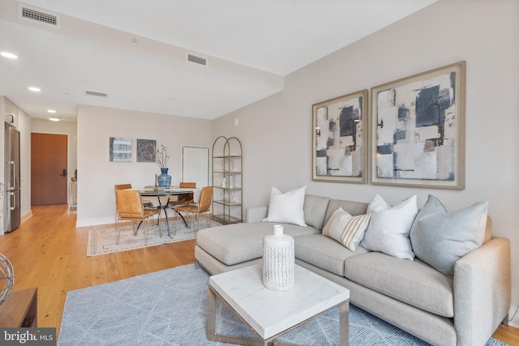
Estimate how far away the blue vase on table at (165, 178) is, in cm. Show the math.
Edge pixels: (164, 167), (164, 187)
Actual span ≈ 39.2 cm
Span in the image = 187 - 167 = 20 px
Focal length ≈ 250 px
Depth = focal length * actual span / span in the image = 250 * 39.2 / 20 = 490.0 cm
